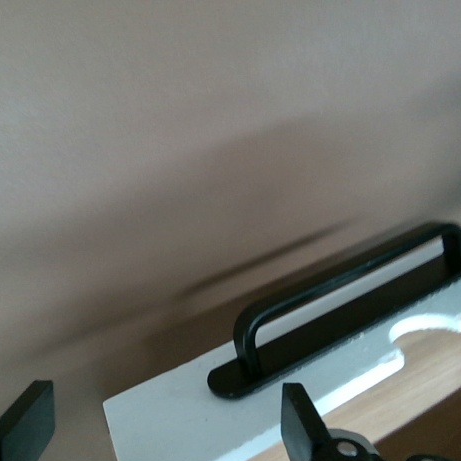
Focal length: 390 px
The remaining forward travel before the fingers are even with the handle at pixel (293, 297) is 2.1 in.
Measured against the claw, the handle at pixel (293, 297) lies right.
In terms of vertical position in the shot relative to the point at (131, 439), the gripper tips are further up.
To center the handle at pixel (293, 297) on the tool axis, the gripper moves 2.6 in right and 1.1 in up.
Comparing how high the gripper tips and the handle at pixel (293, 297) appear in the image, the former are lower.
